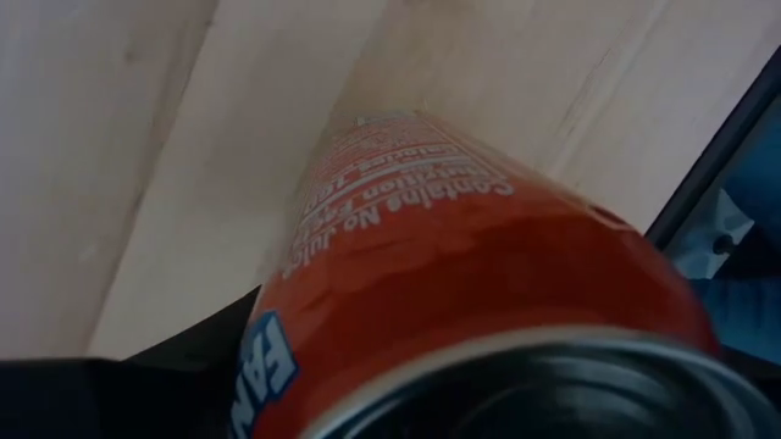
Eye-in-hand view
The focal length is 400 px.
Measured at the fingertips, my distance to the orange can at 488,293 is 64 mm.
